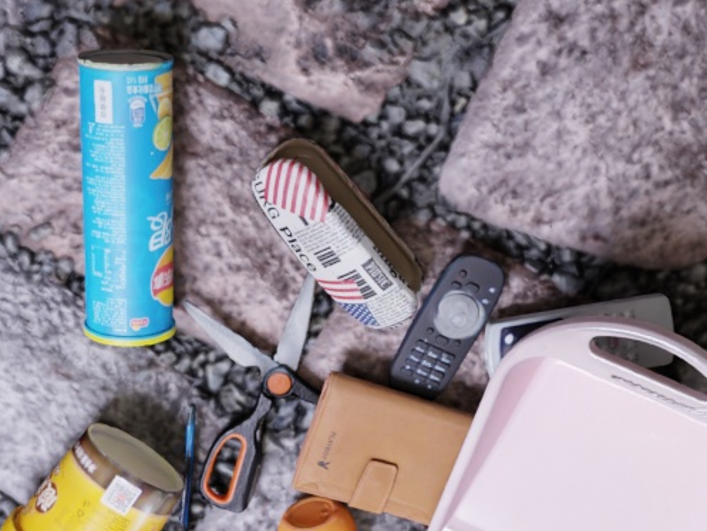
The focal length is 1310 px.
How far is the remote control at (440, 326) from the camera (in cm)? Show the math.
Edge pixels: (489, 259), (405, 391)
True span across the line of sight ≈ 12.4 cm
Span in the image = sqrt((489 - 405)^2 + (391 - 259)^2) = 156 px
Distance = focal length * true span / span in the image = 1310 * 12.4 / 156 = 104.1 cm
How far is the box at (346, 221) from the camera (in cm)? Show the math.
Edge pixels: (270, 152), (410, 318)
True span across the line of sight ≈ 16.4 cm
Span in the image = sqrt((410 - 270)^2 + (318 - 152)^2) = 217 px
Distance = focal length * true span / span in the image = 1310 * 16.4 / 217 = 99.0 cm
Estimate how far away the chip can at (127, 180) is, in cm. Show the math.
Edge pixels: (125, 49), (129, 347)
True span across the line of sight ≈ 22.2 cm
Span in the image = sqrt((129 - 125)^2 + (347 - 49)^2) = 298 px
Distance = focal length * true span / span in the image = 1310 * 22.2 / 298 = 97.6 cm
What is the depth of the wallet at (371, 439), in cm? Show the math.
Edge pixels: (309, 426), (450, 473)
True span across the line of sight ≈ 12.0 cm
Span in the image = sqrt((450 - 309)^2 + (473 - 426)^2) = 149 px
Distance = focal length * true span / span in the image = 1310 * 12.0 / 149 = 105.5 cm
